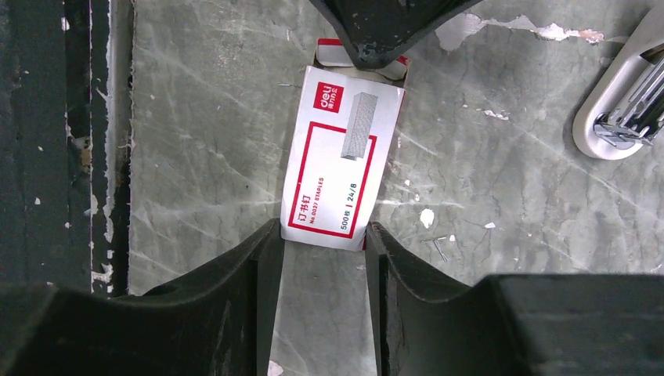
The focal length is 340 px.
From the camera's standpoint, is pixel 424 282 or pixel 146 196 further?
pixel 146 196

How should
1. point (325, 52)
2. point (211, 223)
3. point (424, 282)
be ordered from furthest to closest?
point (211, 223) → point (325, 52) → point (424, 282)

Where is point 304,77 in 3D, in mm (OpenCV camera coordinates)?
(-13, -41, 128)

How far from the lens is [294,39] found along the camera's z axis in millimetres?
138

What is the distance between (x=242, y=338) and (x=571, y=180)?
0.147 meters

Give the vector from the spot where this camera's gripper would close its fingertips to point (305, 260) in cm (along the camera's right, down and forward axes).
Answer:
(-0.9, 1.5, 0.7)

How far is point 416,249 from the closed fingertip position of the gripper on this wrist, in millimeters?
43

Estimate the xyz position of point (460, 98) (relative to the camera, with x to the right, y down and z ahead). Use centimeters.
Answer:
(5.1, -3.7, 14.2)

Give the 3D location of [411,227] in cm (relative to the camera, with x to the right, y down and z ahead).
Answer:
(3.3, 1.8, 15.3)

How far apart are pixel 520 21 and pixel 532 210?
8.0 cm

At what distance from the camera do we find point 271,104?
0.143 m

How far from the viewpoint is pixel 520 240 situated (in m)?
0.153

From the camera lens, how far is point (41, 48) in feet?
0.458

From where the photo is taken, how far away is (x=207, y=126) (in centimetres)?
14.6

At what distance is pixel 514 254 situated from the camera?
0.507 ft

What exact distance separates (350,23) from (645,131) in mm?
119

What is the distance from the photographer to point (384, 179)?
0.149 metres

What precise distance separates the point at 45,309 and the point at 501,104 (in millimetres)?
153

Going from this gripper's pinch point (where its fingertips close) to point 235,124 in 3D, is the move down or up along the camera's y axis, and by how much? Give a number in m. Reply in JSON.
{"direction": "up", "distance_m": 0.045}

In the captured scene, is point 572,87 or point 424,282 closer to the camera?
point 424,282

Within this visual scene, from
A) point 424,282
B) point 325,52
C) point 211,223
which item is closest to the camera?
point 424,282

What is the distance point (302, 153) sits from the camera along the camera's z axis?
13.3 cm

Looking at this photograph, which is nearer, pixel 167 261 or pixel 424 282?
pixel 424 282

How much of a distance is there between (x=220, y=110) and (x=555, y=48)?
0.463ft

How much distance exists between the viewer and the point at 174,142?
0.483 ft

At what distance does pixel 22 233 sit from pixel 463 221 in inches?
7.93

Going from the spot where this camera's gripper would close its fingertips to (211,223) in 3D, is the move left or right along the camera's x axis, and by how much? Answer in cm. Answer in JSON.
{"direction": "left", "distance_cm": 5.2}
